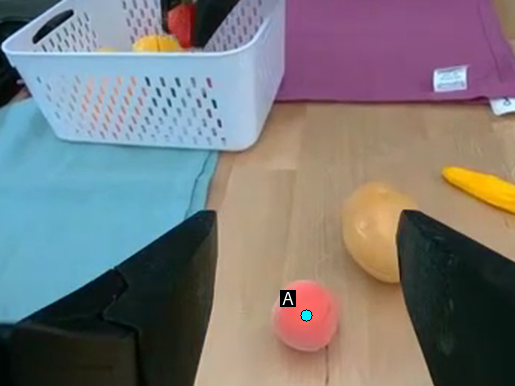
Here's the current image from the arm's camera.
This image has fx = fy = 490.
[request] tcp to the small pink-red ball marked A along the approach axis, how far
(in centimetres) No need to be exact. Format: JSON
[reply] {"value_cm": 8}
